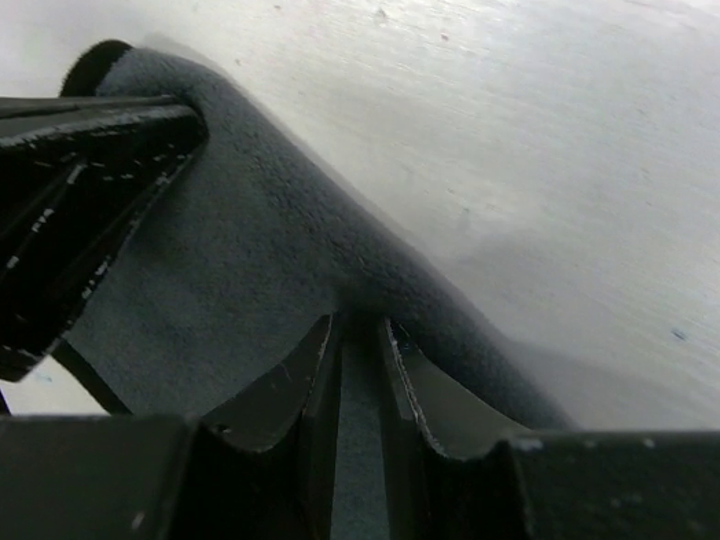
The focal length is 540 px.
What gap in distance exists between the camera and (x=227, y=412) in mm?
82

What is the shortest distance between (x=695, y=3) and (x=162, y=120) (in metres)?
0.128

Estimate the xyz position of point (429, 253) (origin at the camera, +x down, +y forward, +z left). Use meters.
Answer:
(-0.004, 0.141, -0.018)

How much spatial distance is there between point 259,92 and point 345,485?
126 millimetres

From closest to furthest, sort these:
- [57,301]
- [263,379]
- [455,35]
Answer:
[263,379]
[455,35]
[57,301]

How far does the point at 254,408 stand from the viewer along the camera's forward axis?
84mm

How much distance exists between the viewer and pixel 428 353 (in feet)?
0.483

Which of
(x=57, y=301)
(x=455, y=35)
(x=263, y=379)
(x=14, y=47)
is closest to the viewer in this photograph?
(x=263, y=379)

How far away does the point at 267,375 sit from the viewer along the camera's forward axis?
0.100 meters

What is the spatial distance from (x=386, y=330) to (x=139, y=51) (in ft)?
0.399

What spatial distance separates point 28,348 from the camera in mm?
140

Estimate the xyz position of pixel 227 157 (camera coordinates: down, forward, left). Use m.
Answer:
(-0.034, 0.163, 0.040)

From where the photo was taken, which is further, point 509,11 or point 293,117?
point 293,117

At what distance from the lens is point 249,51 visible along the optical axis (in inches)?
6.00

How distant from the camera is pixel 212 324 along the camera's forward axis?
0.184 m

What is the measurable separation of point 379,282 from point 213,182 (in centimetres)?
6.2

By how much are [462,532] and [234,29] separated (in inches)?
5.80

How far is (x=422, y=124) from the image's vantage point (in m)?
0.132

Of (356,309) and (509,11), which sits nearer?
(509,11)

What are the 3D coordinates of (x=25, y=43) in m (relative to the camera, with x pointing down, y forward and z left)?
(-0.087, 0.204, 0.128)

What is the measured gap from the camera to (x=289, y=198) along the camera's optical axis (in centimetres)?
15.6

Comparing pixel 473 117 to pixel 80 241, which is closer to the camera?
pixel 473 117

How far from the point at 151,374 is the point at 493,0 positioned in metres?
0.173
